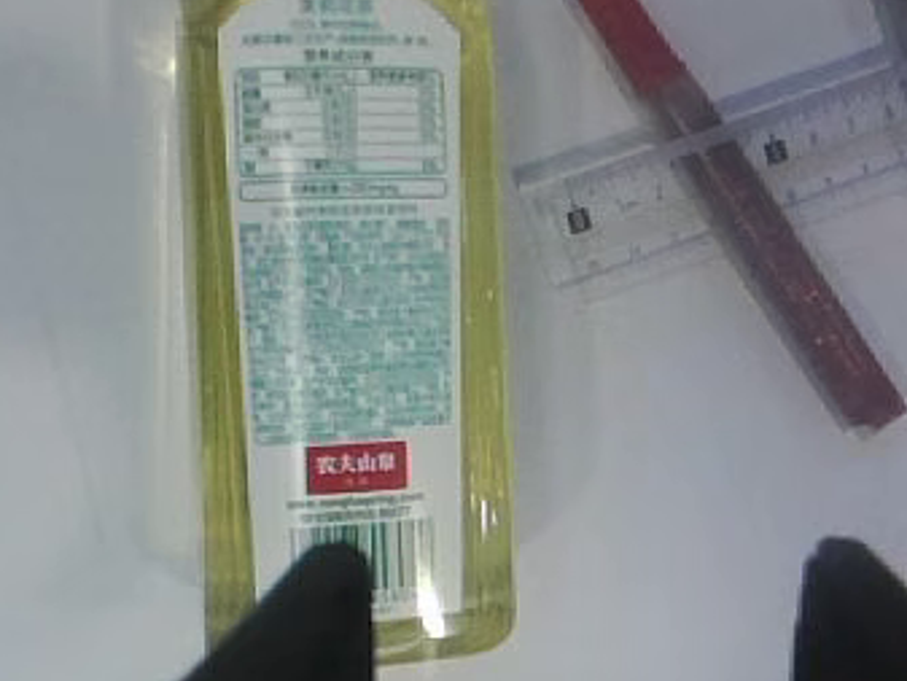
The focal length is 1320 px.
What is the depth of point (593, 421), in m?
0.314
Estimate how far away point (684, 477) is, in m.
0.318
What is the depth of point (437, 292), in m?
0.245
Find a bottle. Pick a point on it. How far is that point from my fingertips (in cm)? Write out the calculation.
Where the fingertips would meet: pixel (590, 632), depth ~ 12.0 cm
Bottle: pixel (343, 213), depth ~ 24.1 cm
Forward = object depth - fingertip depth = 24.1 - 12.0 = 12.1 cm
Right of the fingertips ~ -4.3 cm
Down from the fingertips ~ -4.4 cm
Total distance = sqrt(forward**2 + right**2 + down**2) = sqrt(12.1**2 + (-4.3)**2 + (-4.4)**2) = 13.6 cm
